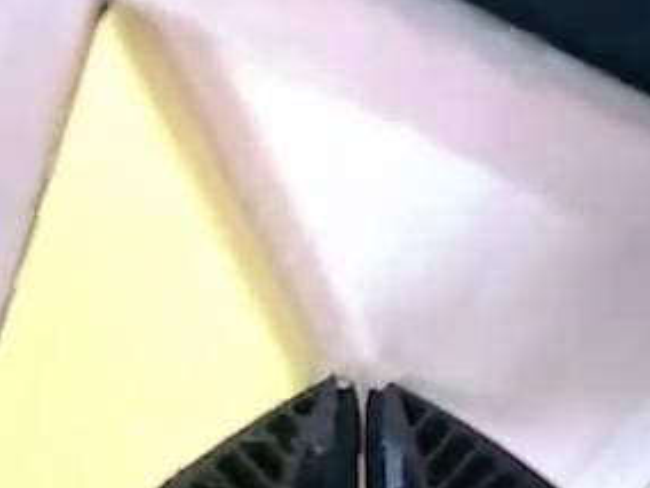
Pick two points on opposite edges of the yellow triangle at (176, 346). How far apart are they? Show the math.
Physical size ≈ 3.6 cm
Endpoints: (11, 295), (306, 387)
Apparent size = sqrt((306 - 11)^2 + (387 - 295)^2) = 309 px
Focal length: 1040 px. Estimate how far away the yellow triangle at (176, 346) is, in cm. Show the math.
Distance from the camera = focal length * physical size / apparent size = 1040 * 3.6 / 309 = 12.1 cm
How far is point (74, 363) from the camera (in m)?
0.128
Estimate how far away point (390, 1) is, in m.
0.101
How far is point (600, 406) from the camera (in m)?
0.133
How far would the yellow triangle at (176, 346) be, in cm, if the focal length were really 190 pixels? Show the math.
Distance from the camera = focal length * physical size / apparent size = 190 * 3.6 / 309 = 2.2 cm
